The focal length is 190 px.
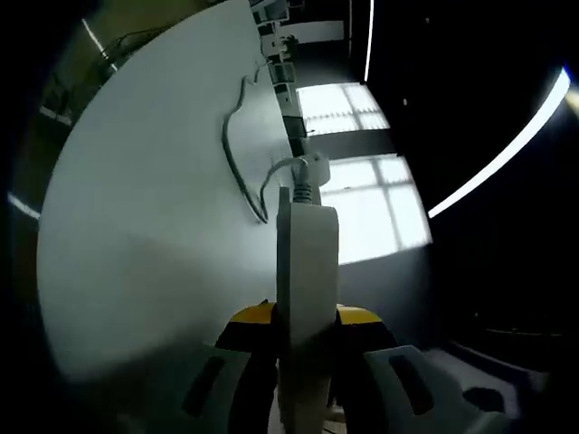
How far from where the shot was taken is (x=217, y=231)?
0.16 meters

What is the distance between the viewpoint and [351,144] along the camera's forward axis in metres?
3.12

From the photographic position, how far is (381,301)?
2397mm

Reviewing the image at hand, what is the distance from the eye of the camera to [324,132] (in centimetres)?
329.6

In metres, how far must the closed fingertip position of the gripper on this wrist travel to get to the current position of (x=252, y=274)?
0.12

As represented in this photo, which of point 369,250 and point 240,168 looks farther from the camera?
point 369,250

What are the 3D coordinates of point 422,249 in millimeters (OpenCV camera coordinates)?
(1867, 503, 2540)

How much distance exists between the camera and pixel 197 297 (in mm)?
108

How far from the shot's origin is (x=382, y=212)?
107.83 inches

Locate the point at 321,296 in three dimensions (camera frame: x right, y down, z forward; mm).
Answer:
(9, 41, 91)

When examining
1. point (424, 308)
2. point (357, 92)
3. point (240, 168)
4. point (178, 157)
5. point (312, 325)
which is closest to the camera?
point (312, 325)

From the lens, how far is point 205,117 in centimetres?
15.1

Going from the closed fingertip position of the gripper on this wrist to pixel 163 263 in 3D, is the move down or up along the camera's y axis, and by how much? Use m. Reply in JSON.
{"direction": "up", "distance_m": 0.024}

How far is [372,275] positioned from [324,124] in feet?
9.29

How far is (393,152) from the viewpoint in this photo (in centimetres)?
302.3

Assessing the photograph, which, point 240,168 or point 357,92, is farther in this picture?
point 357,92

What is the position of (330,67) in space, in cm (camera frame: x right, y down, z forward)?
(75.9, -413.3, 400.7)

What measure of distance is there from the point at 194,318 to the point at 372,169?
3.23 metres

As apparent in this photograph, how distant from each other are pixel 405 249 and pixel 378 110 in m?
2.91

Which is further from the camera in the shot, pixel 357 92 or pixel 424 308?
pixel 357 92

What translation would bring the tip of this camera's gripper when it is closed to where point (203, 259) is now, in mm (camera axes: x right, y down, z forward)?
(-73, -18, 3)

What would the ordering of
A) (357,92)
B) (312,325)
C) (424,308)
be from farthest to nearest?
(357,92), (424,308), (312,325)

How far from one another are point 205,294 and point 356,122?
3.93 metres

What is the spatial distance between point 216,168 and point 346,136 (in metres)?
3.43

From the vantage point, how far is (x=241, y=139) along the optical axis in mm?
260

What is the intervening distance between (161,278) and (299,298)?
3.05 inches

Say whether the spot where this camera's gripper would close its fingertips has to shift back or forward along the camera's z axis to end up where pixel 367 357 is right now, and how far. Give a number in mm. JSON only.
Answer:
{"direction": "back", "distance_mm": 61}
